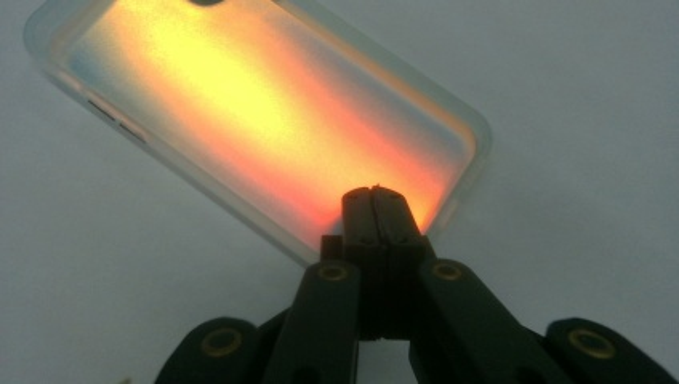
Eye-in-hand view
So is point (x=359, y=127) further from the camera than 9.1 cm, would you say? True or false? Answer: true
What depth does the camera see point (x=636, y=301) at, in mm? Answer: approx. 122 mm
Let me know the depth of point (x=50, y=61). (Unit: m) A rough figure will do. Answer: approx. 0.12 m
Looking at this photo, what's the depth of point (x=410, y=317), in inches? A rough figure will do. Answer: approx. 3 in
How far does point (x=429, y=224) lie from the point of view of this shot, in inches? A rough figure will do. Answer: approx. 5 in
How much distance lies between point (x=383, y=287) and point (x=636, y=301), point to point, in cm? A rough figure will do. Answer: approx. 11 cm
